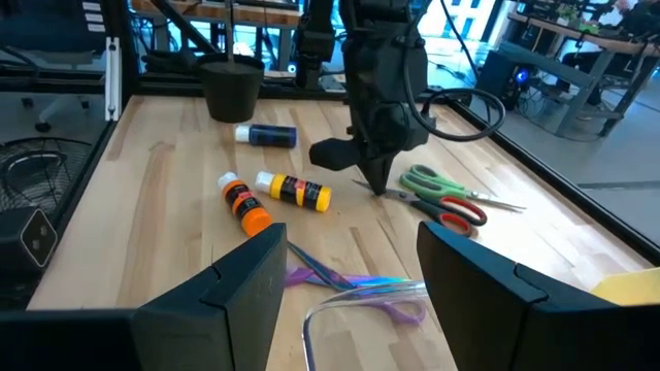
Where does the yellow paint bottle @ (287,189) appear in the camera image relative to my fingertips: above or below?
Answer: above
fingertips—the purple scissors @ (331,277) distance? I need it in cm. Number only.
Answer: 26.1
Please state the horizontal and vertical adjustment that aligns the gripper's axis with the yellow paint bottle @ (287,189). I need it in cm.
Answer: 6.6 left and 10.5 down
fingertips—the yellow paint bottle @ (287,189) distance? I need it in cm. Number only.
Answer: 33.6
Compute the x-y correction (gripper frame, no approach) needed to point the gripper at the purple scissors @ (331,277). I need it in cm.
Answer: 0.9 left and 16.3 down
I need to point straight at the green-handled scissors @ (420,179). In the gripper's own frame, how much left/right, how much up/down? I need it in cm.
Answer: 13.1 right and 12.6 down
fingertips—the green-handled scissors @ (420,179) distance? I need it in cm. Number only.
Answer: 44.5
